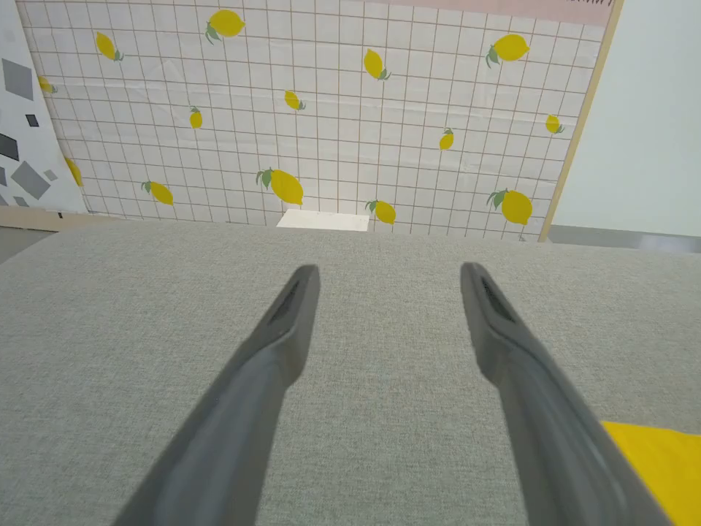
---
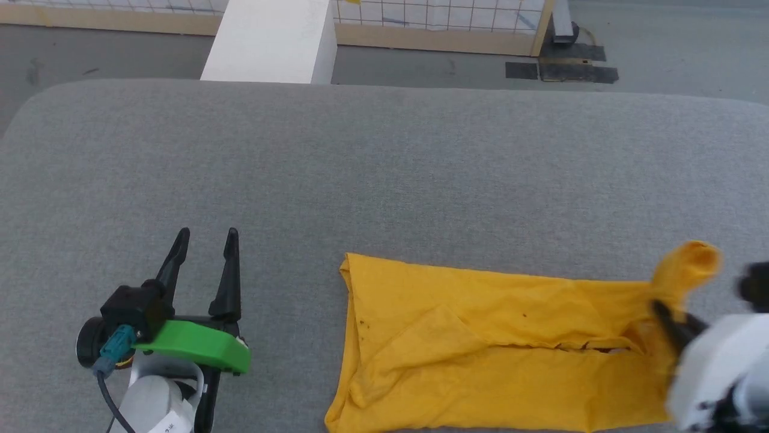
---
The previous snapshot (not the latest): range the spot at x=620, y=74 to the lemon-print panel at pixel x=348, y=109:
680 mm.
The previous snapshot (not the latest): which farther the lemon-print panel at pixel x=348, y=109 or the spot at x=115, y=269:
The lemon-print panel at pixel x=348, y=109.
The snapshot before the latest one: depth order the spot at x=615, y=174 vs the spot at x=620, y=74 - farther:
The spot at x=615, y=174.
